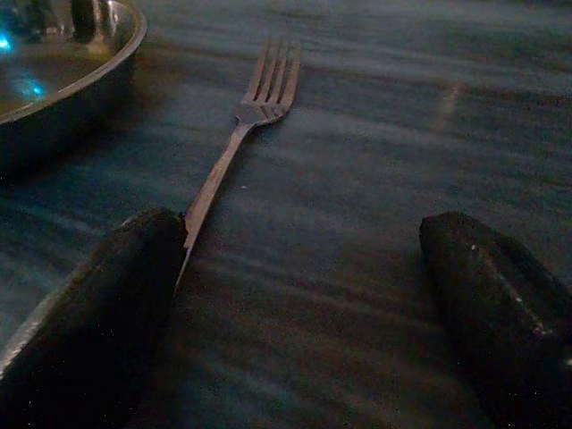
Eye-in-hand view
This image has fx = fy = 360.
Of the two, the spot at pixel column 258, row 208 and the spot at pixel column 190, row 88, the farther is the spot at pixel column 190, row 88.
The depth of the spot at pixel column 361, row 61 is 190 millimetres.
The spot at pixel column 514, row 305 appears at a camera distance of 61 millimetres.
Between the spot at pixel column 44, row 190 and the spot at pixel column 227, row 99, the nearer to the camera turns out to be the spot at pixel column 44, row 190.
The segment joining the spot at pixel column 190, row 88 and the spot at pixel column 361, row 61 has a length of 90 millimetres.
